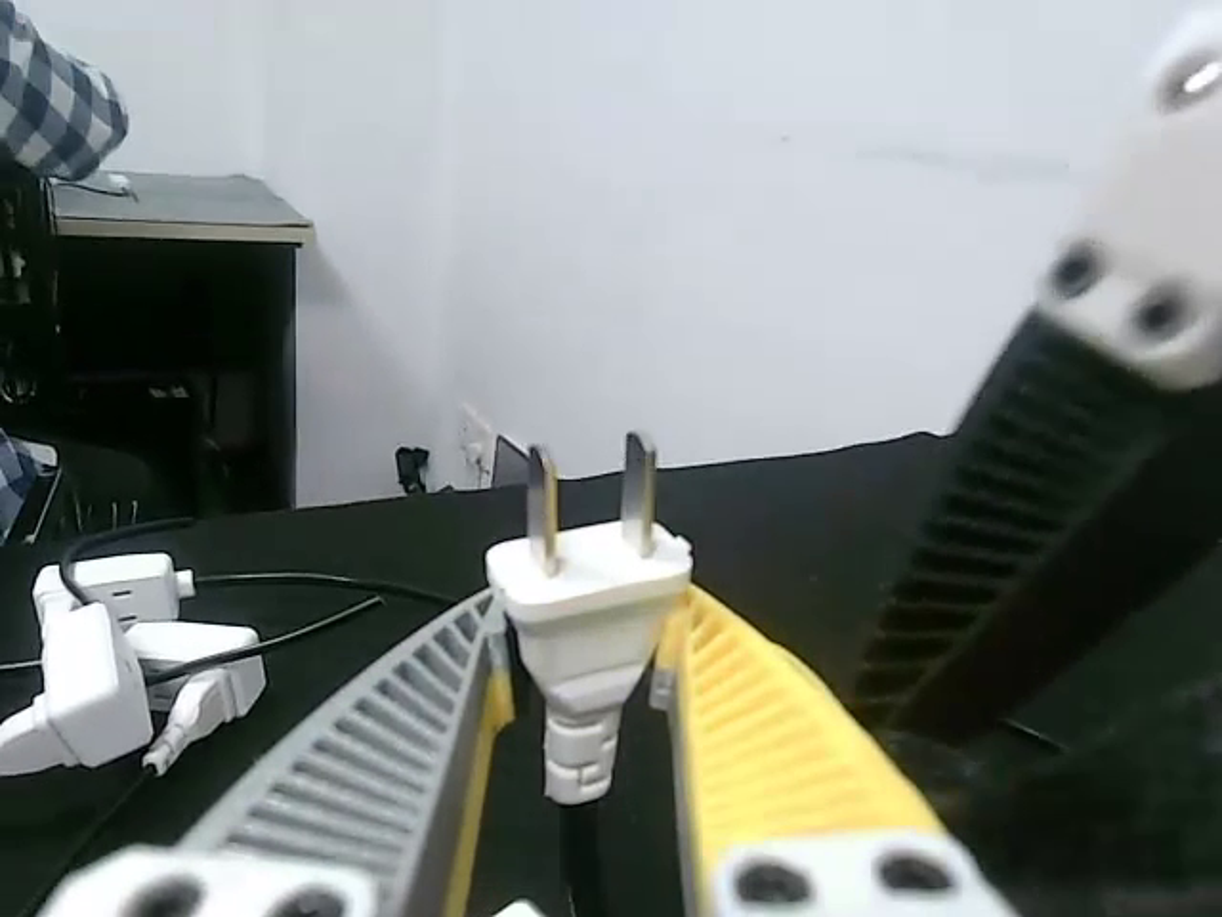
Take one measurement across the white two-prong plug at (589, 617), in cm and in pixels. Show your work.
True span ≈ 2.3 cm
Opposite edges: (517, 637), (684, 592)
Span in pixels = √((684 - 517)² + (637 - 592)²) = 173 px
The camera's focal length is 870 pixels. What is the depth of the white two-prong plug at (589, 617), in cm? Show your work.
Distance from the camera = focal length · true span / span in pixels = 870 · 2.3 / 173 = 11.6 cm
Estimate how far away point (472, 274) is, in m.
1.335
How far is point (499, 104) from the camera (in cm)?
117.9
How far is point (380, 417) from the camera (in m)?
1.637
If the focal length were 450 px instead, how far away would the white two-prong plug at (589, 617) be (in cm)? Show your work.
Distance from the camera = focal length · true span / span in pixels = 450 · 2.3 / 173 = 6.0 cm
